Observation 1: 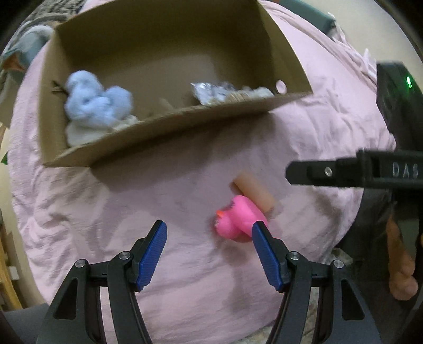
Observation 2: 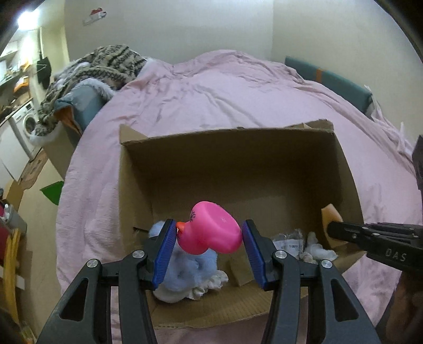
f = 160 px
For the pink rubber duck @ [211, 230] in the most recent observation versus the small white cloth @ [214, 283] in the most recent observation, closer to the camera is the pink rubber duck.
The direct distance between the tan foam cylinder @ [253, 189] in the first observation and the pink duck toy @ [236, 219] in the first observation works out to 2 inches.
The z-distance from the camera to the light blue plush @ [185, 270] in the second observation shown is 5 inches.
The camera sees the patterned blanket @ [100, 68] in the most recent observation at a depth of 16 inches.
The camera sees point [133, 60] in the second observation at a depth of 26 inches.
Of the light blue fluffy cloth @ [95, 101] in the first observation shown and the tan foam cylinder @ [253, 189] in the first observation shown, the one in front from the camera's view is the light blue fluffy cloth.
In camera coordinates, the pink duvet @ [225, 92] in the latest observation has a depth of 28 inches.
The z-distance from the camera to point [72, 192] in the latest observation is 10 inches.
